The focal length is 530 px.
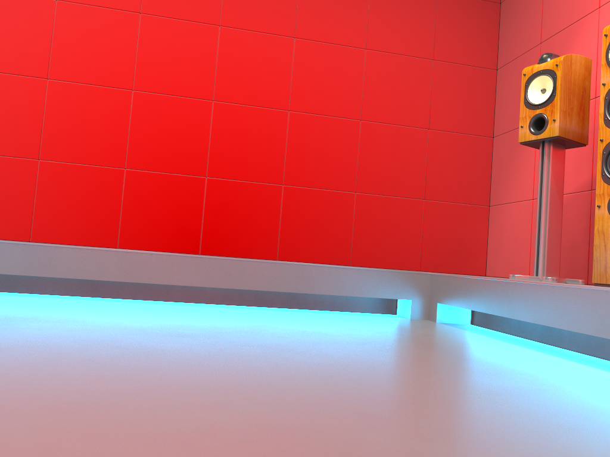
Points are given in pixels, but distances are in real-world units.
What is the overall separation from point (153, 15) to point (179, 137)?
797 mm

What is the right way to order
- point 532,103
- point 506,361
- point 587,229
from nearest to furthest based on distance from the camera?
point 506,361 → point 532,103 → point 587,229

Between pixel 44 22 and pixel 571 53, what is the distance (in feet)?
10.3

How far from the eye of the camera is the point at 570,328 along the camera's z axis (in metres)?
1.74

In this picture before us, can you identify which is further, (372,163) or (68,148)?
(372,163)

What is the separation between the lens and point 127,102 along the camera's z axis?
3.31m

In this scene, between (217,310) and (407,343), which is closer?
(407,343)

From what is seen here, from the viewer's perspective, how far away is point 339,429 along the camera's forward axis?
2.76 feet

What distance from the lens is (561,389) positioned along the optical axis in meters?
1.28

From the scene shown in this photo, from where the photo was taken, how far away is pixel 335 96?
359 centimetres

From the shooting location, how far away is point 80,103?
3256 mm

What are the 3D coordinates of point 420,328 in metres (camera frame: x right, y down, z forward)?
(0.52, 0.45, 2.36)

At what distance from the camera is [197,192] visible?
3.37 meters

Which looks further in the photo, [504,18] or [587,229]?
[504,18]

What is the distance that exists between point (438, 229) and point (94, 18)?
2.63m

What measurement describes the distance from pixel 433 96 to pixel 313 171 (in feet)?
3.40

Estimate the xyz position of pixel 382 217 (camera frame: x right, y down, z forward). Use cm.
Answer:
(53, -8, 361)

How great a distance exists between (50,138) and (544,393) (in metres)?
3.04

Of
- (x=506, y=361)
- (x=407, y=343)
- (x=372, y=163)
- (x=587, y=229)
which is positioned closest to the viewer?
(x=506, y=361)

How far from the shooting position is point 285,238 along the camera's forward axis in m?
3.47

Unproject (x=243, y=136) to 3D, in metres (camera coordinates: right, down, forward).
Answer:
(-0.40, -0.60, 3.45)

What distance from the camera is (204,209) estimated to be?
3378mm

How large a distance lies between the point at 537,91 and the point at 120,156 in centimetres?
239
